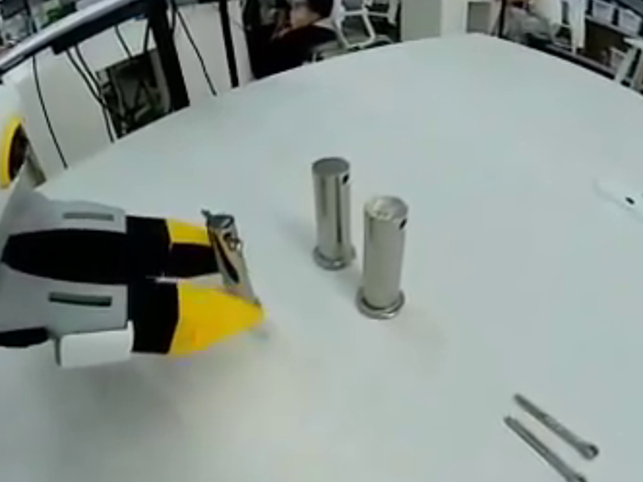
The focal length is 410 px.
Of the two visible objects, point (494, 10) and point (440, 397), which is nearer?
point (440, 397)

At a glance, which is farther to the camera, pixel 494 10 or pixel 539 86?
pixel 494 10

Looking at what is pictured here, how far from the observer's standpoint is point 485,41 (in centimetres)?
80.5

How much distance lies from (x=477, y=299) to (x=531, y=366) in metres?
0.05

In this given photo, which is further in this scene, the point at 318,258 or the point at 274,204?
the point at 274,204

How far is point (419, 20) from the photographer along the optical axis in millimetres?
2927

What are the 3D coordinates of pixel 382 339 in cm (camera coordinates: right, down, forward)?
(3.2, 5.0, 20.3)

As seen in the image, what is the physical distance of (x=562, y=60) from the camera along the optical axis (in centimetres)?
75.7

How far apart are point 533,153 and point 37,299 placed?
41.1cm

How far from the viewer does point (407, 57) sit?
2.095ft

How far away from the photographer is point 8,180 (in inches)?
4.52

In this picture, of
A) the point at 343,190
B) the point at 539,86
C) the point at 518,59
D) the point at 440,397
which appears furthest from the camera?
the point at 518,59

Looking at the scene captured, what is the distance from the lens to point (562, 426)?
6.18 inches

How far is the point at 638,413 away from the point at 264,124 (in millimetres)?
405

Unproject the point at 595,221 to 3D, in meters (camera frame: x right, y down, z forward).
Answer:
(0.222, -0.028, 0.281)

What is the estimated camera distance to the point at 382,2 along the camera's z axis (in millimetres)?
3017

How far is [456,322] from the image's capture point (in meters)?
0.21

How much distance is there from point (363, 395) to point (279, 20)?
7.293ft

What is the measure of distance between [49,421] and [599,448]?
0.937ft

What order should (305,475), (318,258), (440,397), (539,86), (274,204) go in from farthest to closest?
(539,86) → (274,204) → (318,258) → (440,397) → (305,475)

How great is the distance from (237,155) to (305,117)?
10.1cm

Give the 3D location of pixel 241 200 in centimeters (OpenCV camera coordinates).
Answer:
(-6.0, -3.2, 31.0)

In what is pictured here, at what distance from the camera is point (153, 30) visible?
639 mm
